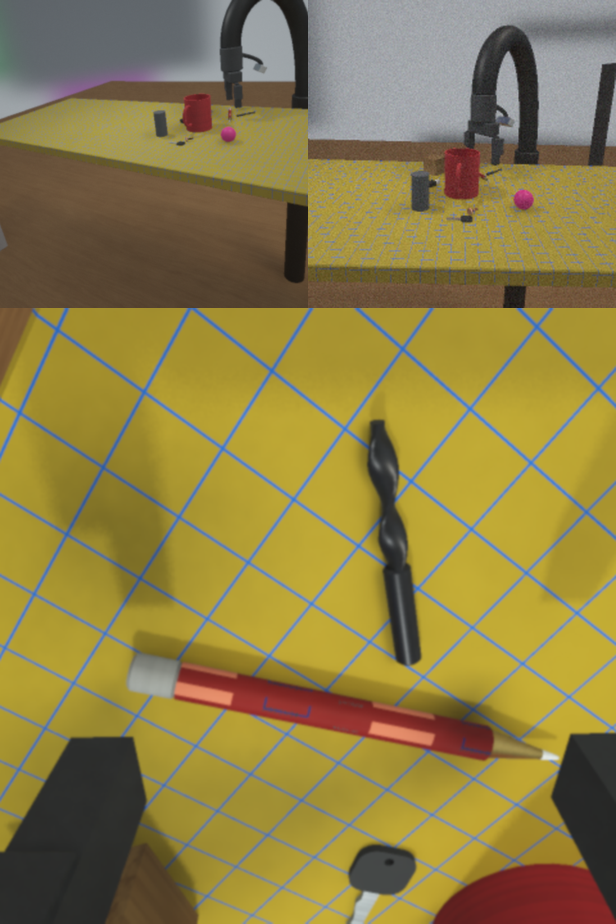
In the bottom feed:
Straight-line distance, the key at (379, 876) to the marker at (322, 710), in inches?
3.6 in.

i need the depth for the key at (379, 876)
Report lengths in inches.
8.0 in.

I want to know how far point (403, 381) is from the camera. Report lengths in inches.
4.9 in.

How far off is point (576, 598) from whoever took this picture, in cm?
15.2 cm.

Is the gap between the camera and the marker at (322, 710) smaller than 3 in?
No.

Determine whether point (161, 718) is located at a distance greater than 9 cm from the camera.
Yes.

